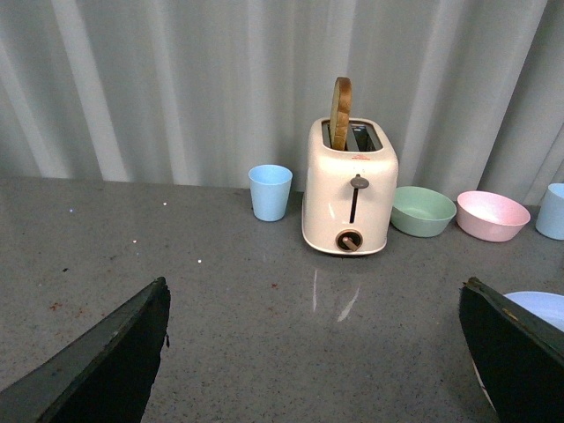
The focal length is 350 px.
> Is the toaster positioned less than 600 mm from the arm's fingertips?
yes
